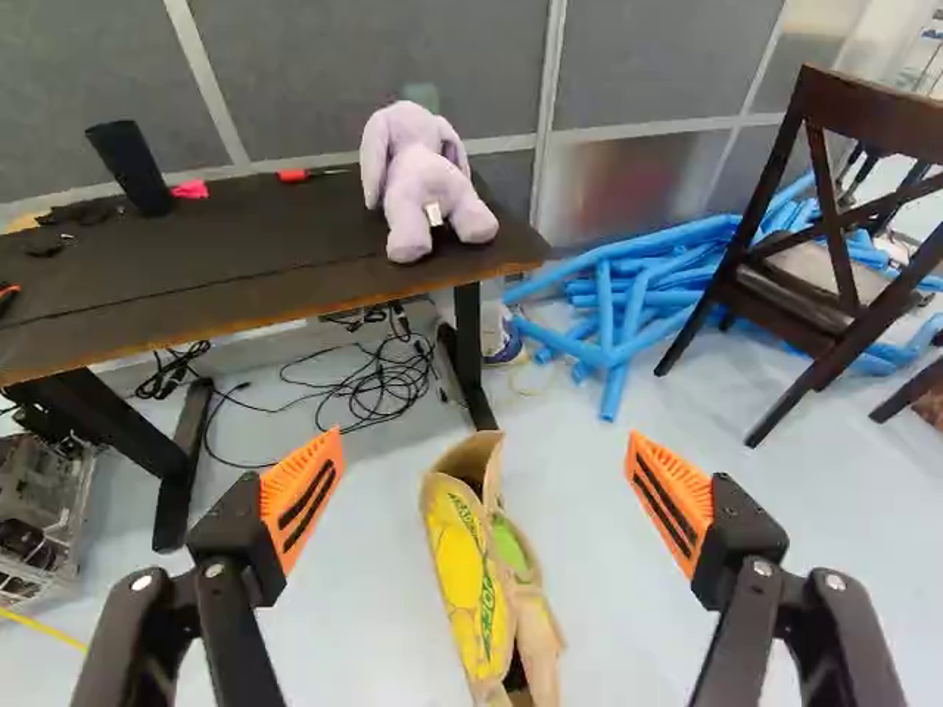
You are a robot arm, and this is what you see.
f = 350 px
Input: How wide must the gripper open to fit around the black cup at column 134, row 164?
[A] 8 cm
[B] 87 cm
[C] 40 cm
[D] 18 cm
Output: A
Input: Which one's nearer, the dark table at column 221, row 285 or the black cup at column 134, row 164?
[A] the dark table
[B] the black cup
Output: A
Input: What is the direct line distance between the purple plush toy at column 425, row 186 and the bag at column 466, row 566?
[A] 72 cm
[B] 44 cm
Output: A
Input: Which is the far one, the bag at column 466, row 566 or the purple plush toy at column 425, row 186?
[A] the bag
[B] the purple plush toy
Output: A
